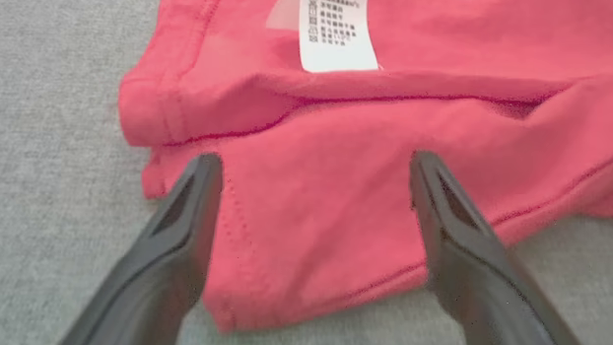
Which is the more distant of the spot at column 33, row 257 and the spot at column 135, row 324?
the spot at column 33, row 257
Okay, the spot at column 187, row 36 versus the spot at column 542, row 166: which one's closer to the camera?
the spot at column 542, row 166
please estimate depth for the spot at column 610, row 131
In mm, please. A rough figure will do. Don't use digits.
one hundred fifty-eight millimetres
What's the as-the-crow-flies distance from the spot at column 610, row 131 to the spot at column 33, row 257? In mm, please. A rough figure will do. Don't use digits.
one hundred eighty-two millimetres
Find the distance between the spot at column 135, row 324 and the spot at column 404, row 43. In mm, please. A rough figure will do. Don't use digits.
one hundred fifty-nine millimetres
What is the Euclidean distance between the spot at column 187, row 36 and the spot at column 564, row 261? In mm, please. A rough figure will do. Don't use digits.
one hundred fifty-five millimetres
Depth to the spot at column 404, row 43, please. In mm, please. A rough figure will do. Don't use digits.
one hundred ninety-five millimetres
